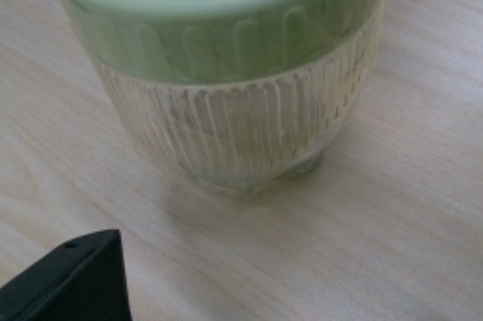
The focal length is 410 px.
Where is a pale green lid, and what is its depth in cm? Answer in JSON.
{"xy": [189, 38], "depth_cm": 7.7}
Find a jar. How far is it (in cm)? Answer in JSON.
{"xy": [232, 69], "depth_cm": 8.3}
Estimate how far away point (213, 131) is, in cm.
9.7
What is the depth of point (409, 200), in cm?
14.0
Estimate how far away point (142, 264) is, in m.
0.131
